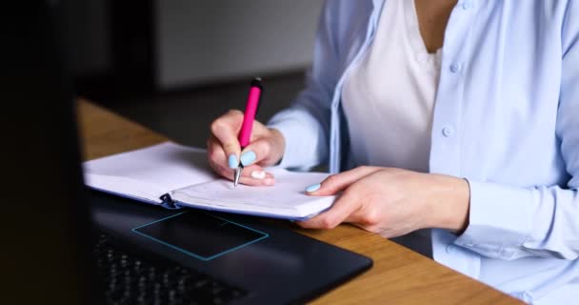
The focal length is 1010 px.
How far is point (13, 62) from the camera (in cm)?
69.3
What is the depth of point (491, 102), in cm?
118.4
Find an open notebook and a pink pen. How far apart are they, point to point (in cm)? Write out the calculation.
Open notebook: pixel (201, 184), depth ≈ 115.2 cm
Pink pen: pixel (249, 120), depth ≈ 121.9 cm
Offset across the image ≈ 9.1 cm
Depth offset = 121.9 - 115.2 = 6.7 cm
Total distance = sqrt(offset across the image^2 + depth offset^2) = sqrt(9.1^2 + 6.7^2) = 11.3 cm
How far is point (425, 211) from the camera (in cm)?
108.6
